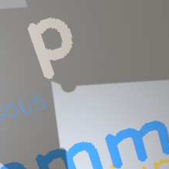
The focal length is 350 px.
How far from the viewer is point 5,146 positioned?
0.140 m

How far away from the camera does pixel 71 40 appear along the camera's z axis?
0.427 feet

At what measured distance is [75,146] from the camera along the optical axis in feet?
0.461

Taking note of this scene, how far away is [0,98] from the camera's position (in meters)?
0.135

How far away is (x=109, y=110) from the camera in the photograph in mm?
137

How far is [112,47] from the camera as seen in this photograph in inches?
5.16
